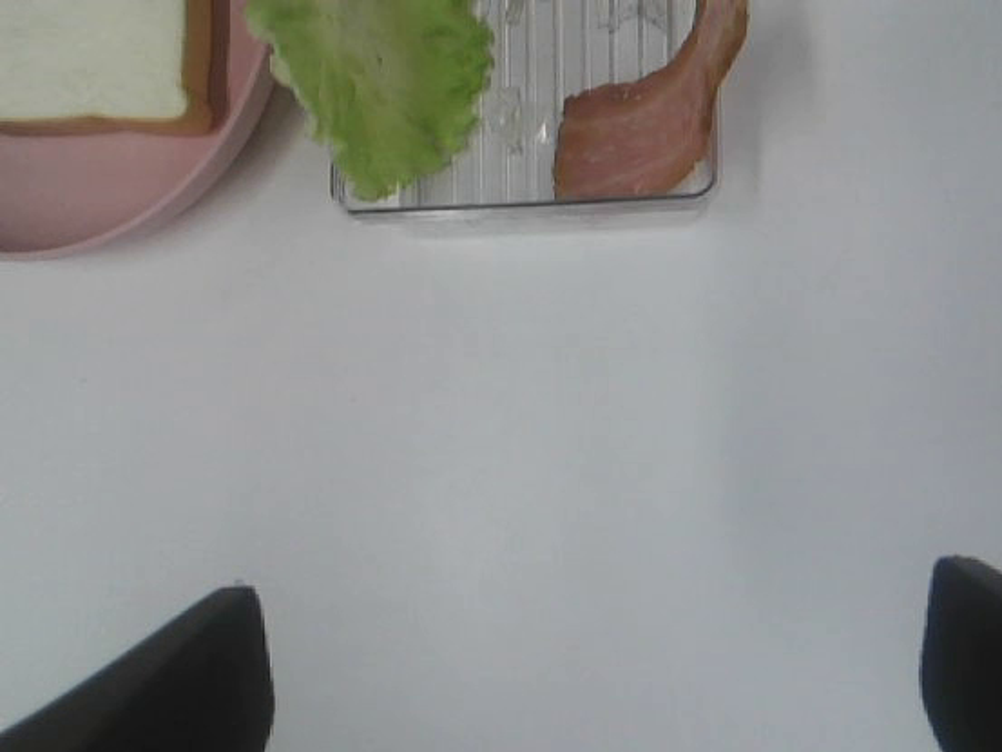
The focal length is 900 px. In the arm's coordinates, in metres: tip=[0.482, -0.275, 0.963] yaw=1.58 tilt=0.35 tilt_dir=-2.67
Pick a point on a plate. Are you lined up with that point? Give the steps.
Plate: at (75, 191)
Where the gripper would land: (659, 453)
Error right in the picture ≈ -0.238 m
Error up in the picture ≈ 0.100 m
Picture right, in the arm's axes = (cos(yaw), sin(yaw)) = (cos(1.58), sin(1.58)) = (-0.009, 1.000)
Picture up, in the arm's axes = (-sin(yaw), cos(yaw)) = (-1.000, -0.009)
Move = error right · picture right + error up · picture up = -0.238 · (-0.009, 1.000) + 0.100 · (-1.000, -0.009) = (-0.098, -0.239) m
New position = tip + move = (0.482, -0.275) + (-0.098, -0.239) = (0.384, -0.514) m
Length of the move = √((-0.098)² + (-0.239)²) = 0.258 m
Lined up (within 0.02 m)? 0.258 ≥ 0.02, so no
